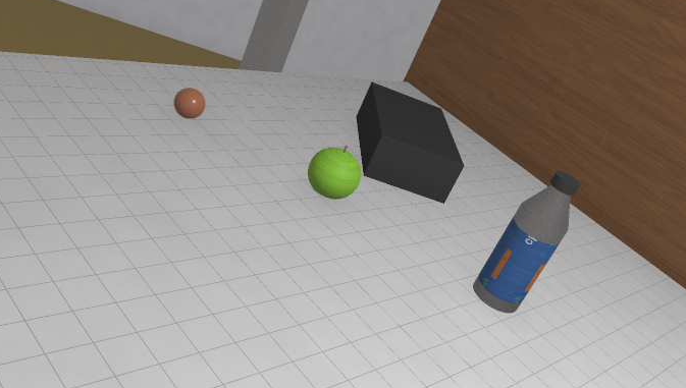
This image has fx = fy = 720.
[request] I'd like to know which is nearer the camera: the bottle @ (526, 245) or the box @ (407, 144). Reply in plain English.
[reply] The bottle.
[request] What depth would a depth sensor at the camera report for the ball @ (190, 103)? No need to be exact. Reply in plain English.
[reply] The depth is 0.92 metres.
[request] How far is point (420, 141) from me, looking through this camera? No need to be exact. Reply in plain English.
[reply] It's 1.02 metres away.
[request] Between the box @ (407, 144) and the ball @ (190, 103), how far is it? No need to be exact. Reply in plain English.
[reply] About 0.29 metres, straight-line.
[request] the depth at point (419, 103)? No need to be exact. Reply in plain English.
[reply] Somewhere near 1.16 metres.
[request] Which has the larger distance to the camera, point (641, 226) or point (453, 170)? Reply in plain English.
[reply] Looks like point (641, 226).
